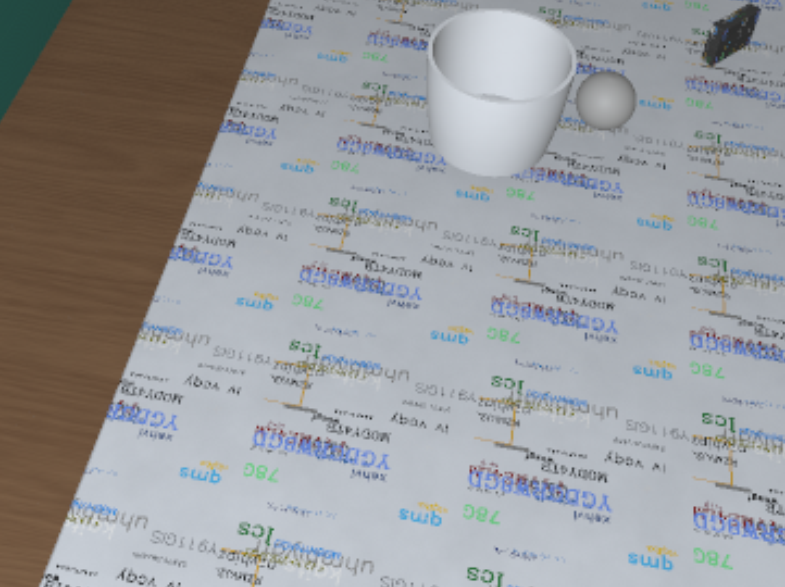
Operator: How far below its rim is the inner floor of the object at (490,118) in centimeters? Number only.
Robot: 9.5
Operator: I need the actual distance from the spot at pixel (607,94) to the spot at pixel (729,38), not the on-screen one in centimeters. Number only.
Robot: 18.6
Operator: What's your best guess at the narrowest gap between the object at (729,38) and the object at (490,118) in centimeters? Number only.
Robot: 19.4
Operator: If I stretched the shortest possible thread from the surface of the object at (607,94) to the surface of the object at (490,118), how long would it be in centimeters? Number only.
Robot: 2.2
